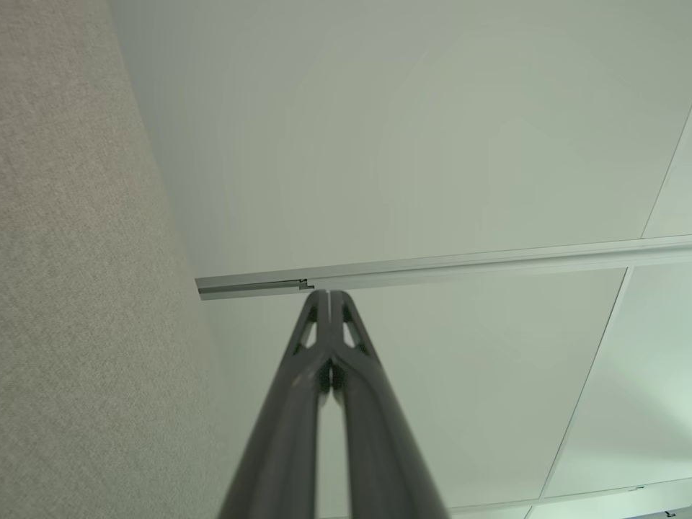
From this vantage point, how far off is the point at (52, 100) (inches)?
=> Estimated at 8.6in.
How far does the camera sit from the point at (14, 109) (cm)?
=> The point at (14, 109) sits about 18.3cm away.
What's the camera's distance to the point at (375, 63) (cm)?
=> Looks like 59.3cm.
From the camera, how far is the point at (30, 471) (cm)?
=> That's 15.9cm.
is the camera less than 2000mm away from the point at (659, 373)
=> Yes
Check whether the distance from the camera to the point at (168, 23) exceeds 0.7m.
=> No
